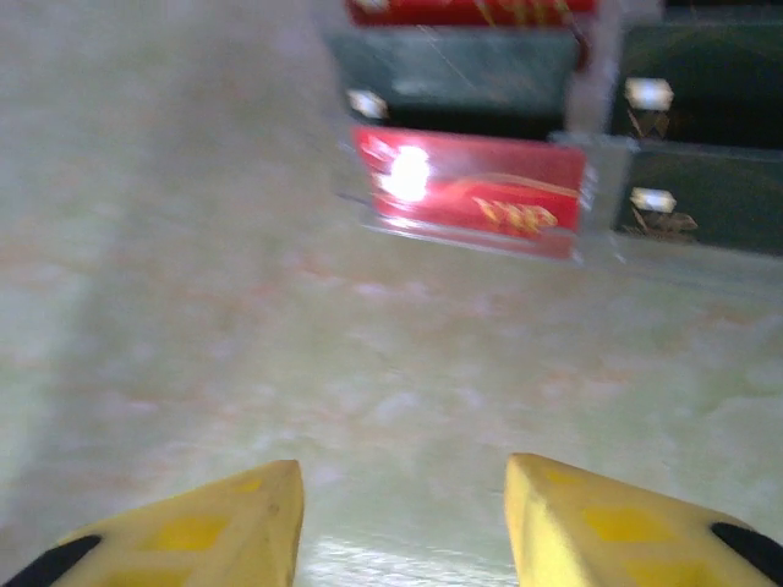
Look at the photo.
How much more must the gripper move forward for its fingers to be level with the credit cards @ (x=471, y=196), in centimeters? Answer in JSON.
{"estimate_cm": 11.6}
Should you shift left or right to be lined up with the credit cards @ (x=471, y=196)? Answer in JSON.
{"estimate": "right"}
on the wrist cam picture how far up or down is the credit cards @ (x=471, y=196) from where the fingers aim
(Unit: centimeters) Answer in JSON. Positive means up.
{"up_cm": 2.9}
